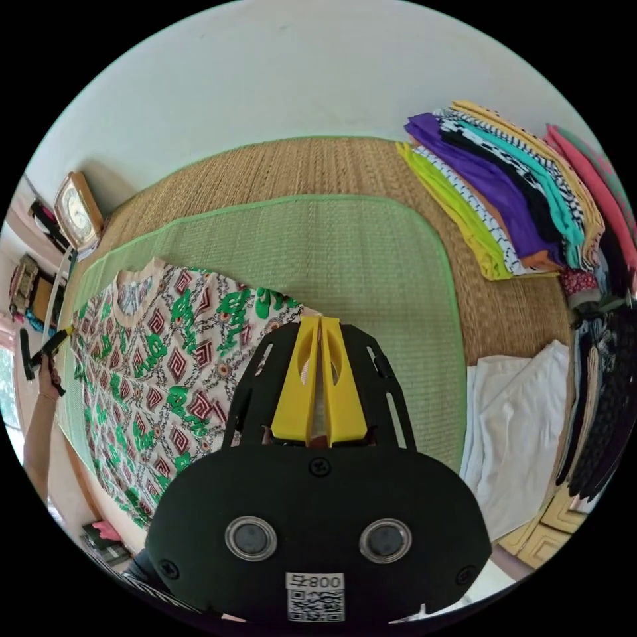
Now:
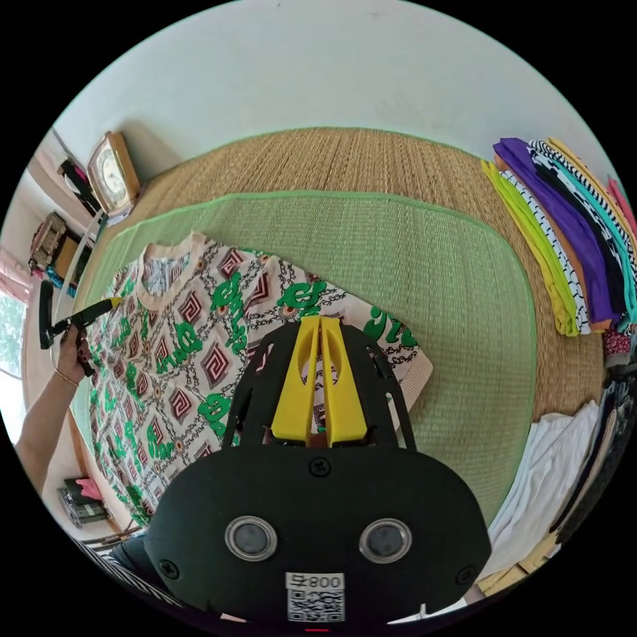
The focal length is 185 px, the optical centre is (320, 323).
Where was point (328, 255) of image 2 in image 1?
[246, 255]
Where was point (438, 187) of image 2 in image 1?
[345, 178]
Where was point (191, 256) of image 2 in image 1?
[153, 279]
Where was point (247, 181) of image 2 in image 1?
[189, 206]
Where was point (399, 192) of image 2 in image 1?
[306, 191]
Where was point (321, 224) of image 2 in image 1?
[242, 232]
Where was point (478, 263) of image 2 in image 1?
[378, 233]
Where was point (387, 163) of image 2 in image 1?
[300, 167]
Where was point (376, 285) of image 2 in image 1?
[282, 269]
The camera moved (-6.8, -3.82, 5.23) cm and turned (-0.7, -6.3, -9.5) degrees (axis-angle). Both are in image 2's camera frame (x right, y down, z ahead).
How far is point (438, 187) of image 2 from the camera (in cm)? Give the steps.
Match in image 1: (345, 178)
Lens distortion: too large to triangulate
Depth by eye ~ 20.7 cm
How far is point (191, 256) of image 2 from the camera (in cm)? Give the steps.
Match in image 1: (153, 279)
Lens distortion: too large to triangulate
Depth by eye ~ 21.5 cm
